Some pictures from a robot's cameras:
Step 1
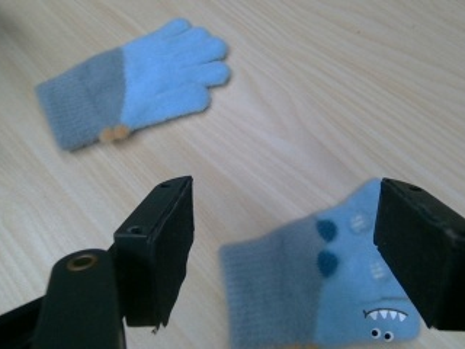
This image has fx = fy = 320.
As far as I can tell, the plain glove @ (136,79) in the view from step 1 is 230mm from the camera.
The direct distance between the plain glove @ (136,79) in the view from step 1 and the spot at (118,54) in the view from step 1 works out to 25mm.
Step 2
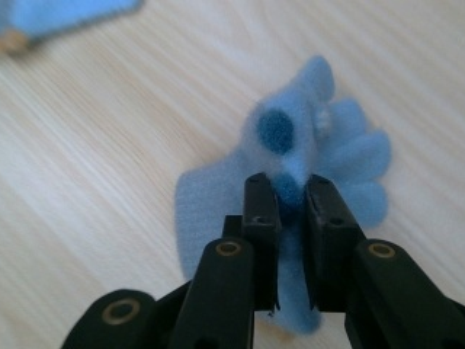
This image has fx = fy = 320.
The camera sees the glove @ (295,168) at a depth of 85mm.
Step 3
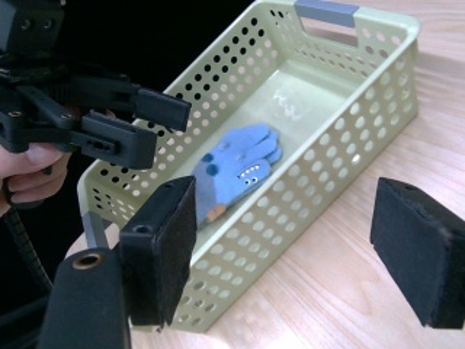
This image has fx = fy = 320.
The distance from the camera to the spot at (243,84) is 388mm.
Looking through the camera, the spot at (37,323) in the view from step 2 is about 148mm away.
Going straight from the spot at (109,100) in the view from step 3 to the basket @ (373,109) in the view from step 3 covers 195mm.
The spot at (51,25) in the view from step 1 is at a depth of 269mm.
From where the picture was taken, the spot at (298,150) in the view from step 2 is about 85mm away.
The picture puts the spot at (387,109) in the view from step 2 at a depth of 150mm.
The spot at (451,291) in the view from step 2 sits 137mm from the camera.
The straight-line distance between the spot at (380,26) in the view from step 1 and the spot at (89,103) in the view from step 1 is 229mm.
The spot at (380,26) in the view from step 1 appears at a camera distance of 247mm.
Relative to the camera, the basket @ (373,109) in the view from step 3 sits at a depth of 225mm.
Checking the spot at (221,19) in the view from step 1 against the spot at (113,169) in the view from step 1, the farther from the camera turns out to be the spot at (221,19) in the view from step 1.
